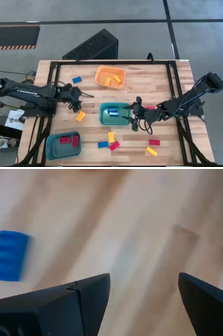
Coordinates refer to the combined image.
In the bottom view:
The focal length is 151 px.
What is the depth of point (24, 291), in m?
0.206
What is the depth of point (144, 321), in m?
0.188
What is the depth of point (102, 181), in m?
0.227
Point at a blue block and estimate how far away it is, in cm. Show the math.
Location: (6, 256)
Endpoints: (1, 280), (14, 231)
Apparent size = √((14 − 1)² + (280 − 231)²) = 51 px
True size ≈ 6.6 cm
Distance from the camera = focal length × true size / apparent size = 151 × 6.6 / 51 = 19.5 cm
